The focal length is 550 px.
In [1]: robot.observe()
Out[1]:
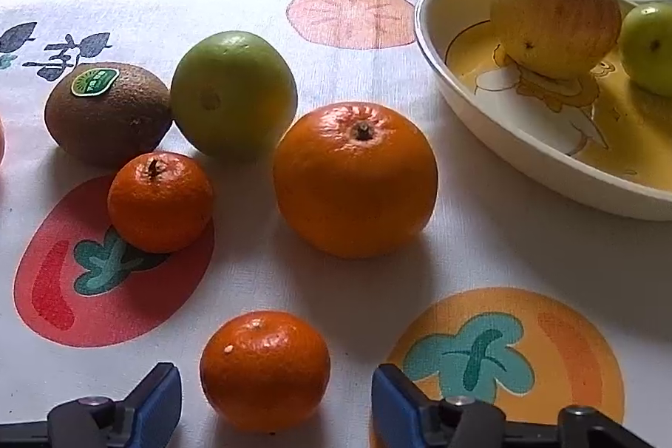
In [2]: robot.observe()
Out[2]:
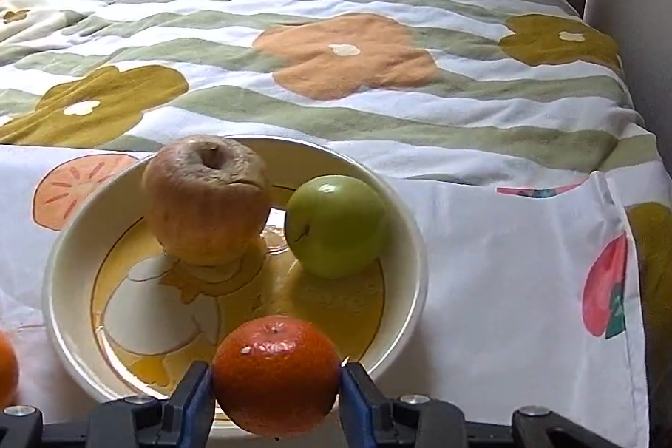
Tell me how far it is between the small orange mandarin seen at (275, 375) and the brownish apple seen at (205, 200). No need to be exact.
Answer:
0.15 m.
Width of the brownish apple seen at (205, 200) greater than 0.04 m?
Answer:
Yes.
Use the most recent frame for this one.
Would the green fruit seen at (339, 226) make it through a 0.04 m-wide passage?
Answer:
No.
